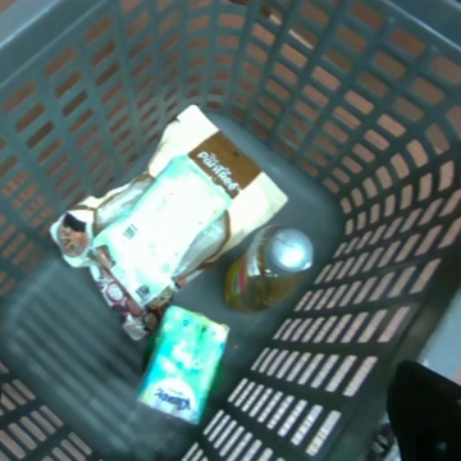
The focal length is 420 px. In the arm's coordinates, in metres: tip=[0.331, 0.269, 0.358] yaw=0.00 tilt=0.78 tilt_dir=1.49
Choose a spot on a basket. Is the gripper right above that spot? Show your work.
Basket: at (401, 106)
Going straight down, the gripper lands at: (160, 371)
Offset right in the picture ≈ 0.186 m
Offset up in the picture ≈ 0.202 m
Picture right, in the arm's axes = (cos(yaw), sin(yaw)) = (cos(0.00), sin(0.00)) = (1.000, 0.000)
Picture up, in the arm's axes = (-sin(yaw), cos(yaw)) = (0.000, 1.000)
Move = offset right × picture right + offset up × picture up = 0.186 × (1.000, 0.000) + 0.202 × (0.000, 1.000) = (0.186, 0.202) m
New position = tip + move = (0.331, 0.269) + (0.186, 0.202) = (0.517, 0.471) m
Length of the move = √(0.186² + 0.202²) = 0.275 m
Lined up (within 0.02 m)? 0.275 ≥ 0.02, so no
